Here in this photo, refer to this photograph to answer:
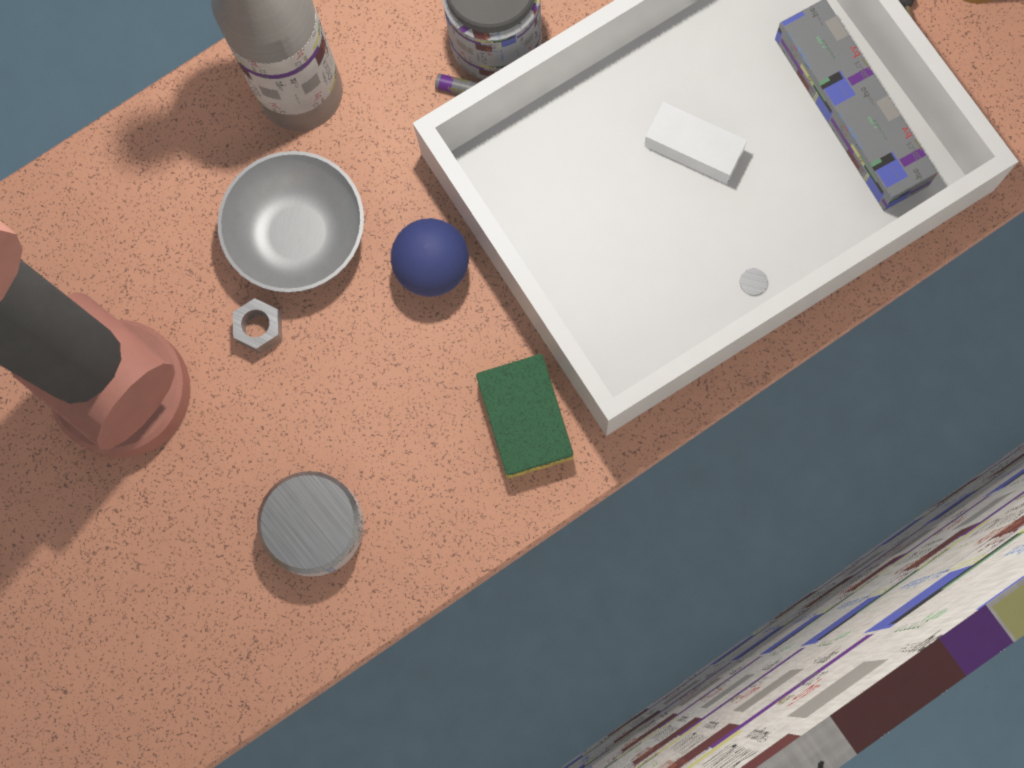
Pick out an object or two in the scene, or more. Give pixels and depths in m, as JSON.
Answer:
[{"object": "block", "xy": [695, 142], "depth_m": 1.323}, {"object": "ball", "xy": [429, 257], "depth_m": 1.272}]

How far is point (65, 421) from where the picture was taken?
1287 millimetres

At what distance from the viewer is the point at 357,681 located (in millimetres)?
2058

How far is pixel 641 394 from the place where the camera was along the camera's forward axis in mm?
1233

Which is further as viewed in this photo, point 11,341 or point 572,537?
point 572,537

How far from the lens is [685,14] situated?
1373mm

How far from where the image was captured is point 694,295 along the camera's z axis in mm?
1322

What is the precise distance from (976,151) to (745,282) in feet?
0.72

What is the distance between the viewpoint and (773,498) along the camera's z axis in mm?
2087

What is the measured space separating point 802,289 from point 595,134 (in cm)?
24.2

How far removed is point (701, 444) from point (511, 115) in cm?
85.1

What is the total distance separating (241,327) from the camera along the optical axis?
1312mm

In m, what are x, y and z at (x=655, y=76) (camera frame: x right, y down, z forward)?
(0.127, -0.273, 1.362)

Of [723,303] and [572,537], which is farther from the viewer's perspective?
[572,537]

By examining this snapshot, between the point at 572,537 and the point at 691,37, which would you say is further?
the point at 572,537

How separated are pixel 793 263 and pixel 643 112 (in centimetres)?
18.8

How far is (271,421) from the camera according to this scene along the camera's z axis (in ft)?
4.32

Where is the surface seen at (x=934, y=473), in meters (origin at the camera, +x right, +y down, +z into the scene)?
(0.573, 0.121, 2.085)
